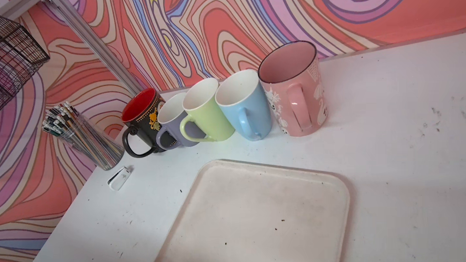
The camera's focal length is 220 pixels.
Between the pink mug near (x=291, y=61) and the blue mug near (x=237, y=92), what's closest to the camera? Between the pink mug near (x=291, y=61) and the blue mug near (x=237, y=92), the one more in the foreground is the pink mug.
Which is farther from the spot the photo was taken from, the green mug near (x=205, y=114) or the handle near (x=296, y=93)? Of the green mug near (x=205, y=114) and the handle near (x=296, y=93), the one farther from the camera is the green mug.
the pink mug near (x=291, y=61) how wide The physical width of the pink mug near (x=291, y=61) comes out to 3.1 inches.
